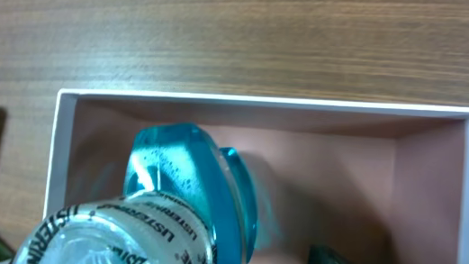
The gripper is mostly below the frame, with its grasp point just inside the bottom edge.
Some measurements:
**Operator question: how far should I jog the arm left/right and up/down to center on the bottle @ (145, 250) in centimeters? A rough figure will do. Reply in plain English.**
Roughly 1cm left and 3cm up.

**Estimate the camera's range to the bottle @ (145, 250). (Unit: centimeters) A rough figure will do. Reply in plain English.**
The camera is 6cm from the bottle @ (145, 250).

